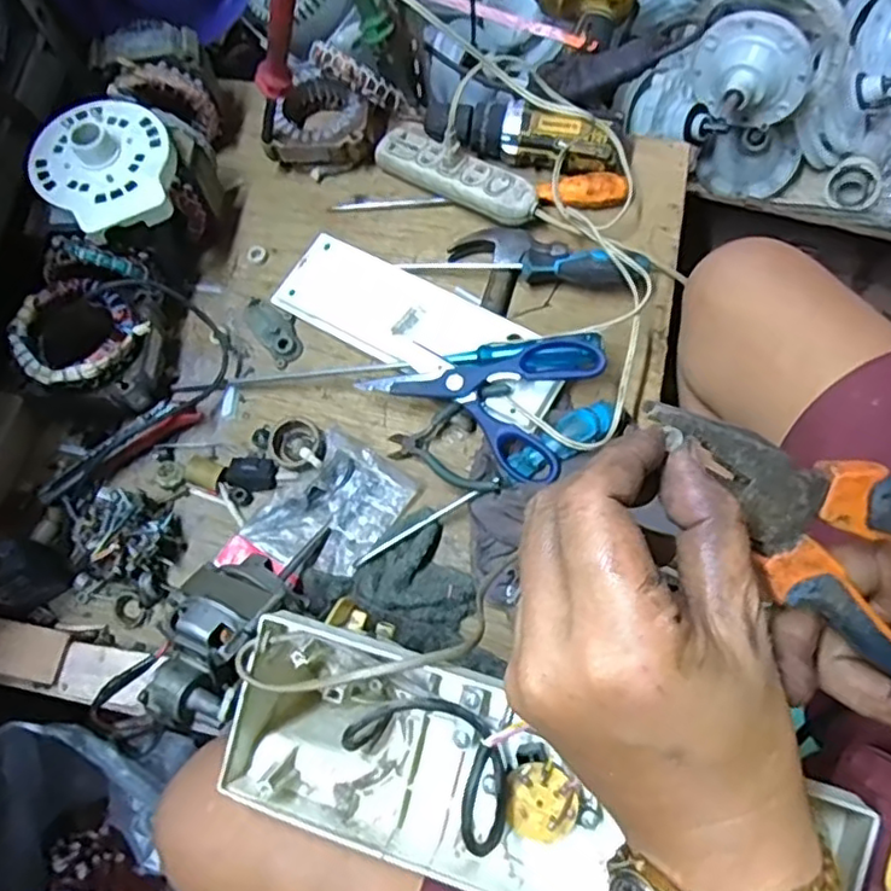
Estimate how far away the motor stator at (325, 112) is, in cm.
71.3
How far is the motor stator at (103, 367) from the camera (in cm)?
61.8
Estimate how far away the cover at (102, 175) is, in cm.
59.4
